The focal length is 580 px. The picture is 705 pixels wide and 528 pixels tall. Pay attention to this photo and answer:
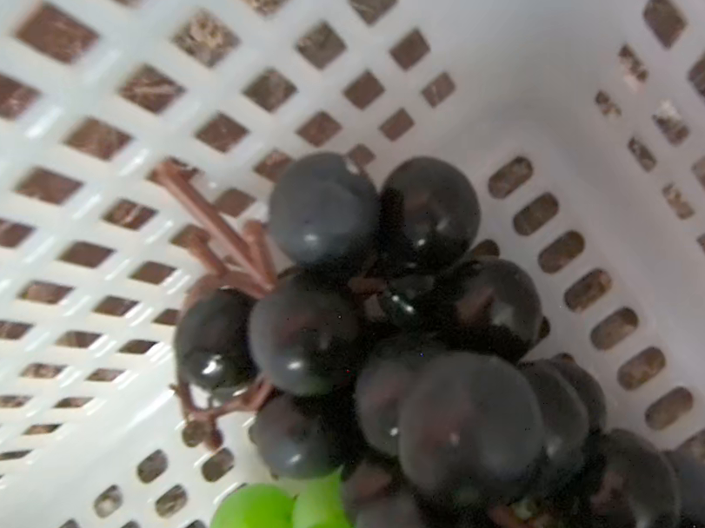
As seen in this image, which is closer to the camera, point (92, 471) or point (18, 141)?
point (18, 141)

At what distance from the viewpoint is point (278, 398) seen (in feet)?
0.346

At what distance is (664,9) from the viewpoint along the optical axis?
0.245 ft

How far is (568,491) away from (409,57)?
0.223 feet

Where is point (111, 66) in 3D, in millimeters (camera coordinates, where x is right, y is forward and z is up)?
(-28, 78, 23)

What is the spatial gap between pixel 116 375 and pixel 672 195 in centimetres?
12.2

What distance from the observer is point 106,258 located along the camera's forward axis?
10.7 centimetres

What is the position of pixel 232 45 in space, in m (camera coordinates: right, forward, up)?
(-0.015, 0.082, 0.027)

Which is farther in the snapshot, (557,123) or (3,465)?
(3,465)

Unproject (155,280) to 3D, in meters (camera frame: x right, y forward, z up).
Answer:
(-0.036, 0.118, -0.003)

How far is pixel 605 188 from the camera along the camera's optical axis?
11.3 cm

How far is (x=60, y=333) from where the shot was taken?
11.7cm

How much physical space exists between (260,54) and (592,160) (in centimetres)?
6.8

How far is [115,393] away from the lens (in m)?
0.144

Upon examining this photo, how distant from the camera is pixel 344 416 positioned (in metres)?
0.100

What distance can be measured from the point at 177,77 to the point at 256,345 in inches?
1.51

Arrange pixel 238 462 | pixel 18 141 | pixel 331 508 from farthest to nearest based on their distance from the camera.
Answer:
1. pixel 238 462
2. pixel 331 508
3. pixel 18 141

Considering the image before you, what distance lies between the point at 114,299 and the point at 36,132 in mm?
42

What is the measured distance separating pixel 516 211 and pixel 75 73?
8.2 centimetres

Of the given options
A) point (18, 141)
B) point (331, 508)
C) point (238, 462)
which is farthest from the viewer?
point (238, 462)

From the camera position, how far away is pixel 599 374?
11.7 cm

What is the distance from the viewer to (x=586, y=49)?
0.321 feet

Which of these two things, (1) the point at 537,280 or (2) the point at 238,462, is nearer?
(1) the point at 537,280
